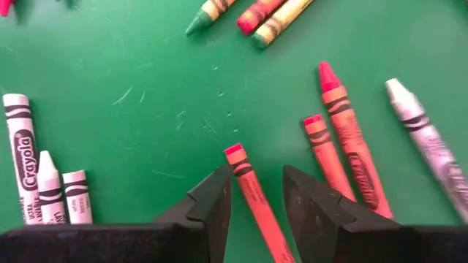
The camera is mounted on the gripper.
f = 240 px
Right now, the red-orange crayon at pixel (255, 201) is 1.3 centimetres from the gripper tips.
